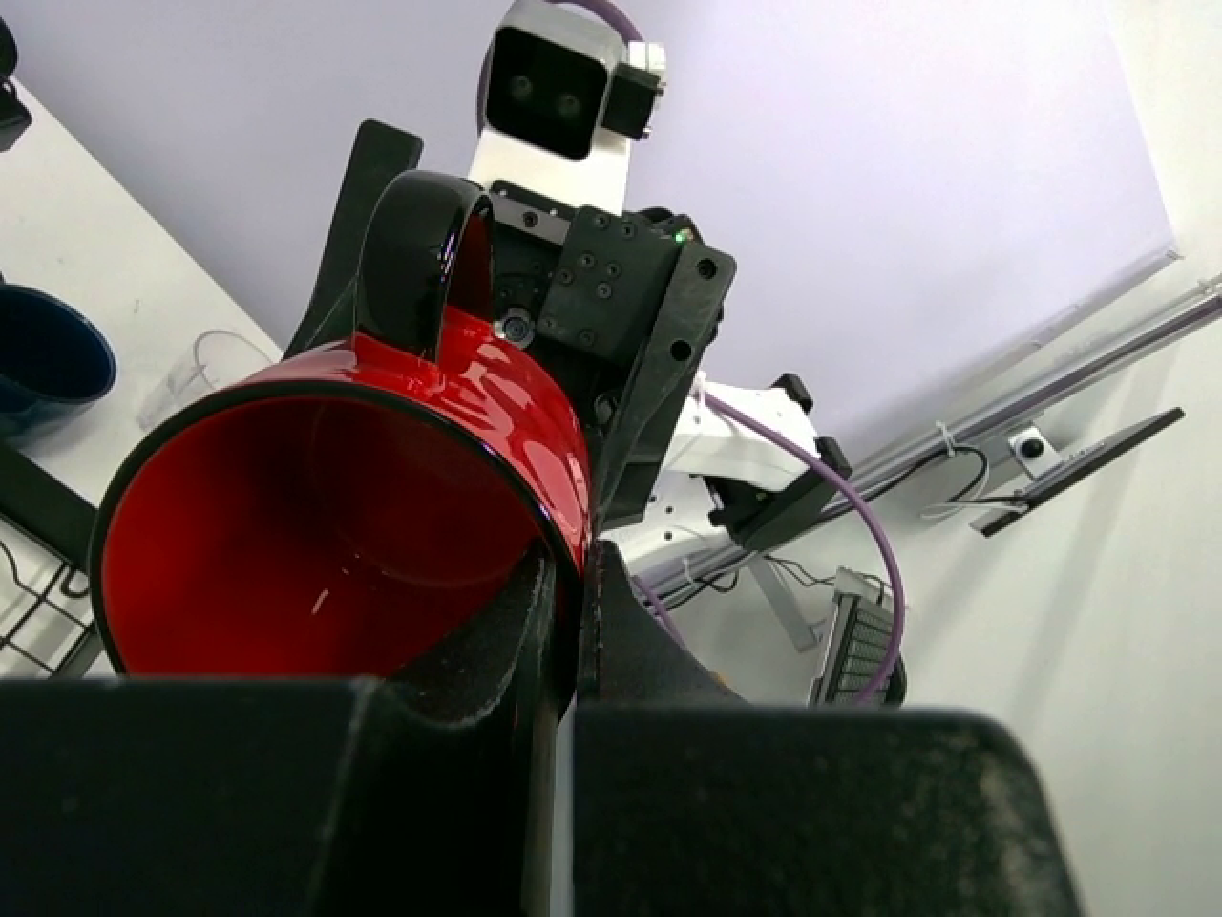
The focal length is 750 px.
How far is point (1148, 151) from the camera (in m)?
0.78
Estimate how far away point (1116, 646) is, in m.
1.18
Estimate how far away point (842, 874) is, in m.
0.03
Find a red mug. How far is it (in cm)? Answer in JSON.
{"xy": [329, 514], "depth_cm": 17.3}
